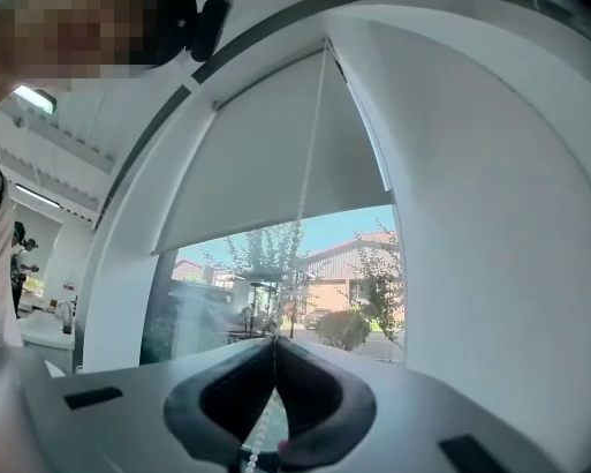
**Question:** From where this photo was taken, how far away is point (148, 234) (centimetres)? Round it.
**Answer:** Its depth is about 53 centimetres.

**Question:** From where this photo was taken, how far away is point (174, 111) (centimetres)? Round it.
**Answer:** Its depth is about 101 centimetres.

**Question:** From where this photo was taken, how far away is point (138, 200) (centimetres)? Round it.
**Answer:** Its depth is about 51 centimetres.

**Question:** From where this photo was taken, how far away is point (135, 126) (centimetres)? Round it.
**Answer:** Its depth is about 101 centimetres.

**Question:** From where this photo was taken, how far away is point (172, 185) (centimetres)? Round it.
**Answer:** Its depth is about 65 centimetres.

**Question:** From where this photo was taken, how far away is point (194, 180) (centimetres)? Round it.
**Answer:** Its depth is about 59 centimetres.

